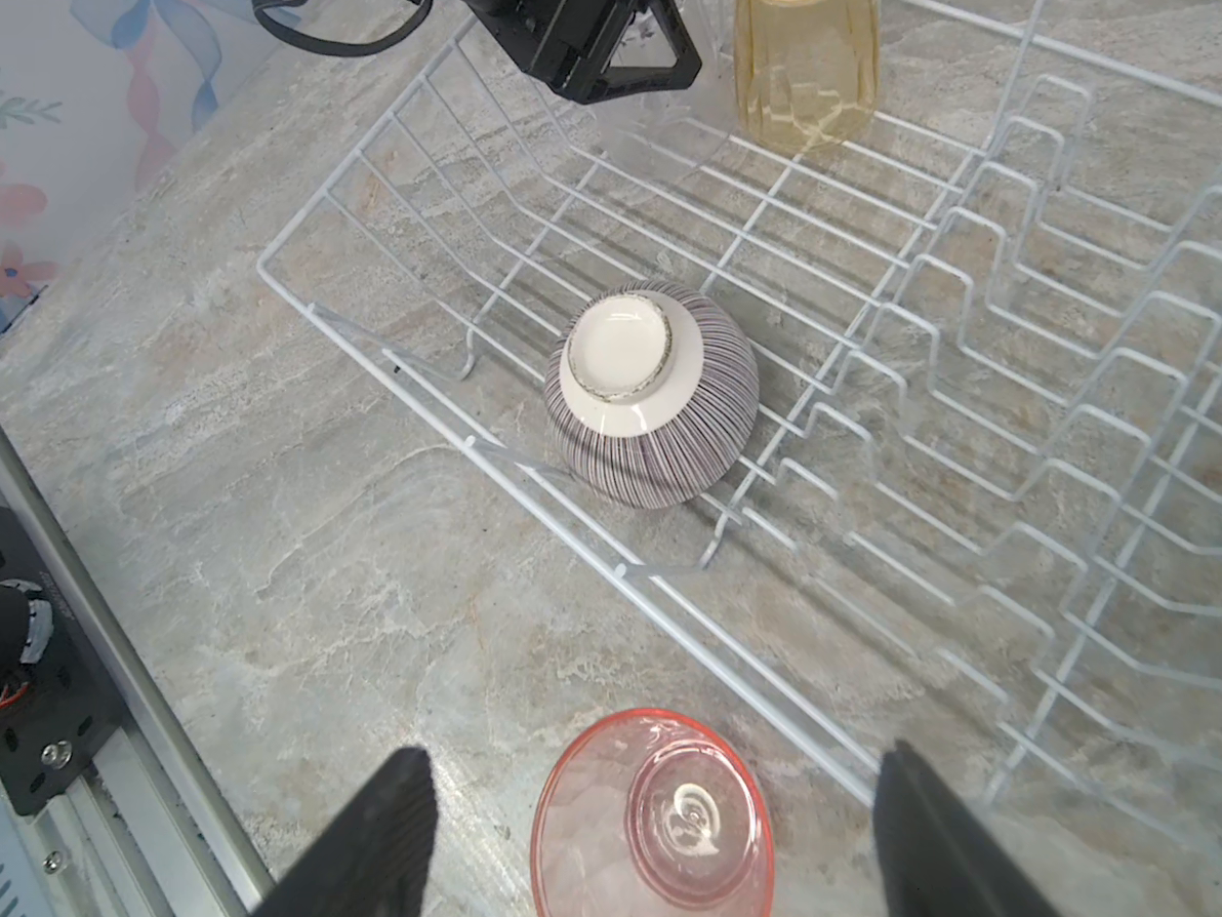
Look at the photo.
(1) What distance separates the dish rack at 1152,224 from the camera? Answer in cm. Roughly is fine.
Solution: Its depth is about 35 centimeters.
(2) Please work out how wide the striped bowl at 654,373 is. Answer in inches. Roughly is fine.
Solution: Something like 4 inches.
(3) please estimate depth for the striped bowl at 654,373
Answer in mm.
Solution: I'd say 299 millimeters.
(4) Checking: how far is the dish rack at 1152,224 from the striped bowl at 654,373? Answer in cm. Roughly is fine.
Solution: Approximately 27 centimeters.
